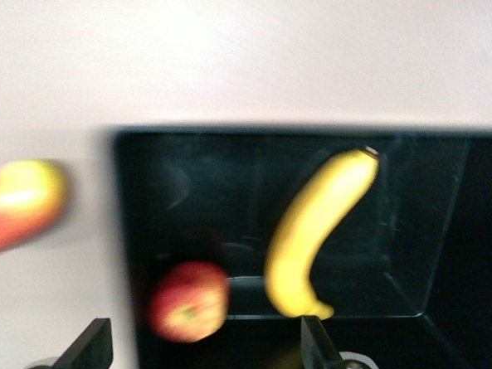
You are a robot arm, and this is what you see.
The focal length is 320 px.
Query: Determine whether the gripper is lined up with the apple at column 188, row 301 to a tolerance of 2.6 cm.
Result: nope
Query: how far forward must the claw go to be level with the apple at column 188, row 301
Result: ~132 mm
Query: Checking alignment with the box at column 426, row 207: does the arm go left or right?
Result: right
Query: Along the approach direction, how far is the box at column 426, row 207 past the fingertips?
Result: ~169 mm
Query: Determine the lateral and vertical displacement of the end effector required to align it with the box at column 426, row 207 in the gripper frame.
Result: 213 mm to the right; 42 mm up
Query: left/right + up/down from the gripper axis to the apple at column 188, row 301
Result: 27 mm to the left; 42 mm down
